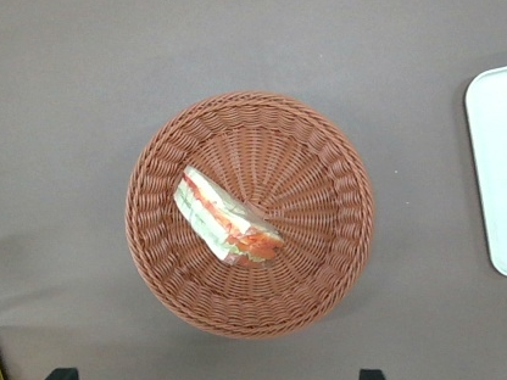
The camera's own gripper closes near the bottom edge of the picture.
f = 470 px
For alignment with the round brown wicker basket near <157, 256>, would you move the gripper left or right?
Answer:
Left.
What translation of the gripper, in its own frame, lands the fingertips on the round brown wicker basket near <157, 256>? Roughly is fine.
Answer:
Left by 4 in, then down by 2 in, then forward by 17 in.
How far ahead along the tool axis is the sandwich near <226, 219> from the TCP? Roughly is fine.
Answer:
13 in.
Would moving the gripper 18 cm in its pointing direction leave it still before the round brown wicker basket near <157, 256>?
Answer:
Yep.
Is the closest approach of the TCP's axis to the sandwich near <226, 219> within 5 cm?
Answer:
Yep.
